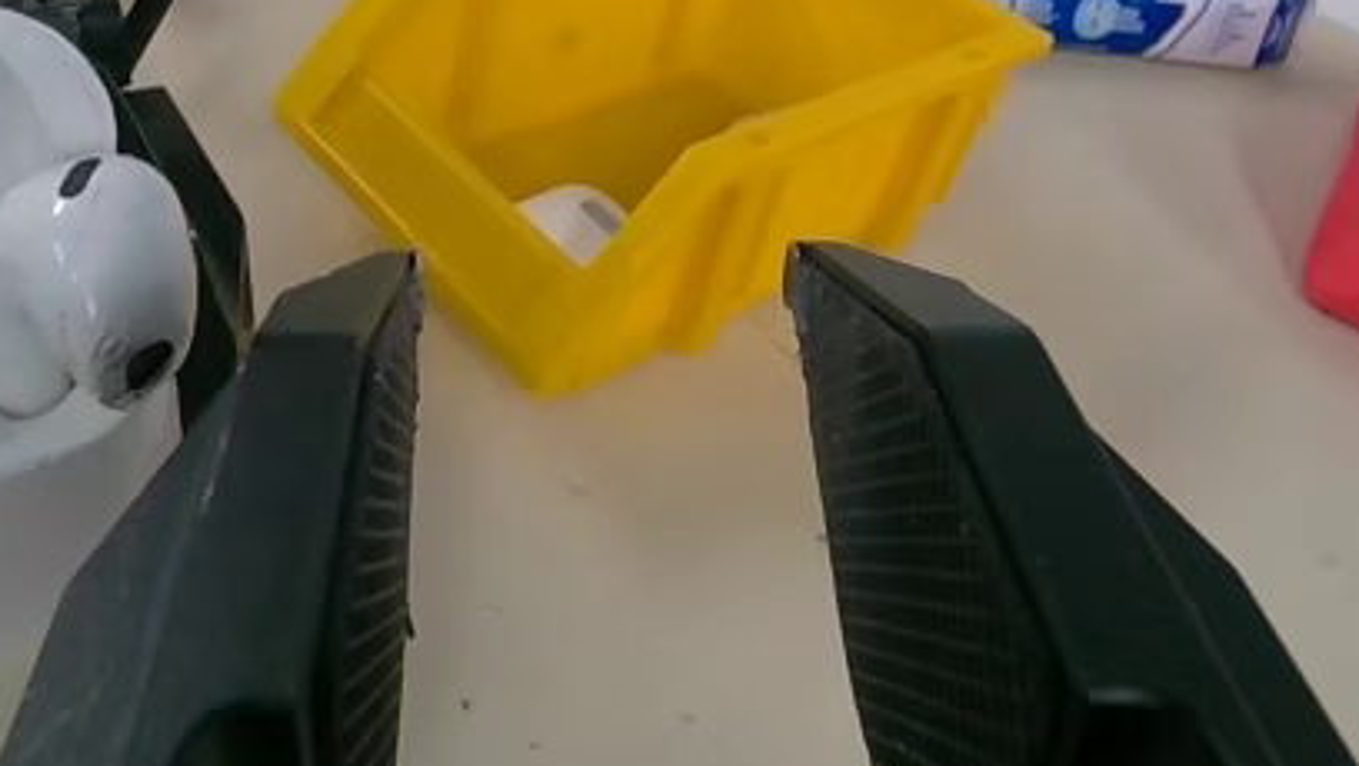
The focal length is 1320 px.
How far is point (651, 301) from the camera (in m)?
0.321
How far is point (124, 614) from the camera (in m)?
0.061
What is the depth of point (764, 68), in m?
0.454
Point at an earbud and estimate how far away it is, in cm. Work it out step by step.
Pixel: (78, 271)
Endpoints: (60, 169), (103, 405)
Apparent span = √((103 - 60)² + (405 - 169)²) = 240 px
Actual span ≈ 1.8 cm
Depth = focal length × actual span / apparent span = 1320 × 1.8 / 240 = 9.9 cm
